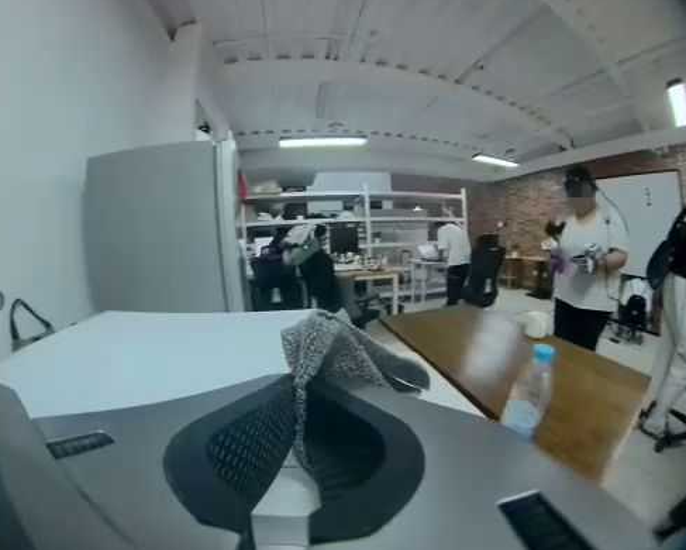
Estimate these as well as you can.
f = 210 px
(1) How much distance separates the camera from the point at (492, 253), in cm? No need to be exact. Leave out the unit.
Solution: 259
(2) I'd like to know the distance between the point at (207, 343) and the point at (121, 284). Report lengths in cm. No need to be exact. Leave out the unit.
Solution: 73
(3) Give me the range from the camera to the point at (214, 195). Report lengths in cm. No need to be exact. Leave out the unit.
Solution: 66
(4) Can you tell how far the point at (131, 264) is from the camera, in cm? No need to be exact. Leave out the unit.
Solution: 58
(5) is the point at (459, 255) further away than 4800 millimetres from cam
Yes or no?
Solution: No
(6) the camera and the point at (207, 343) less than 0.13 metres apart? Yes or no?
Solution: No
